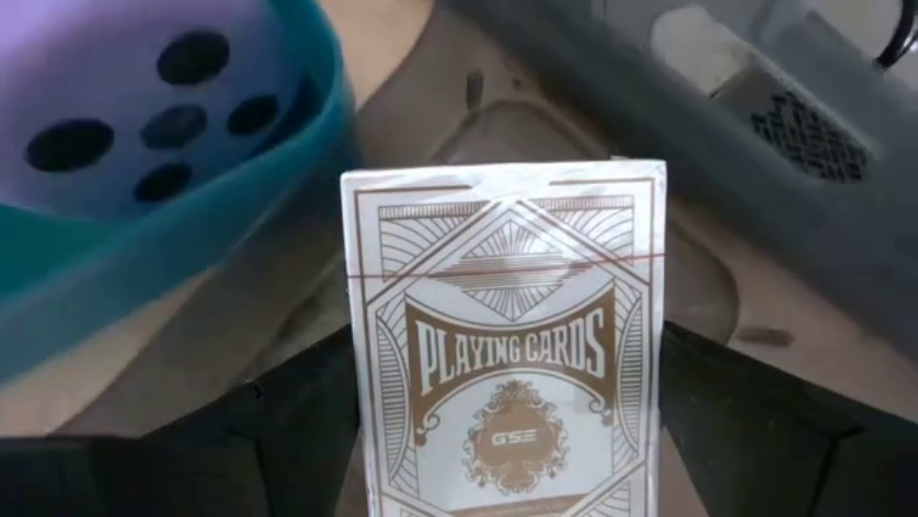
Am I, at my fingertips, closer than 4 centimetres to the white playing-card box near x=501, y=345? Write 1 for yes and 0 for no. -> 1
